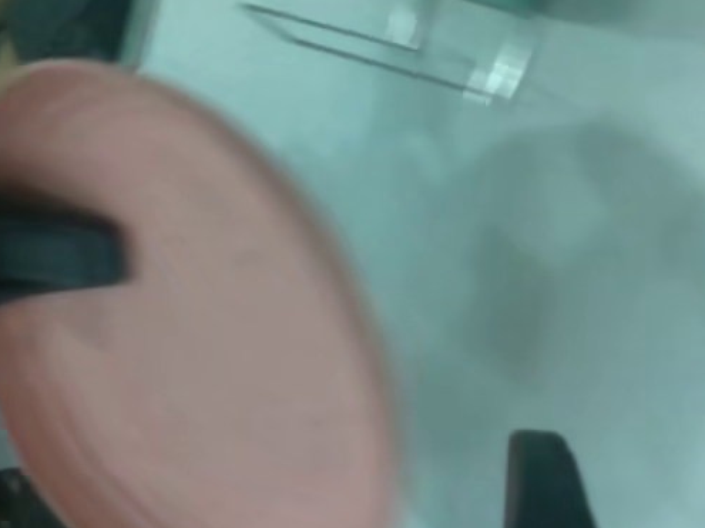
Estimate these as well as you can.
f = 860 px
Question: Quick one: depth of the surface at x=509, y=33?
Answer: Approximately 371 millimetres.

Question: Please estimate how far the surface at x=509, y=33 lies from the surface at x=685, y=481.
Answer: Approximately 196 millimetres.

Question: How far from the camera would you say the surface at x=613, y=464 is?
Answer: Approximately 305 millimetres.

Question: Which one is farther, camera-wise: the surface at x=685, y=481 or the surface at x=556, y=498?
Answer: The surface at x=685, y=481.

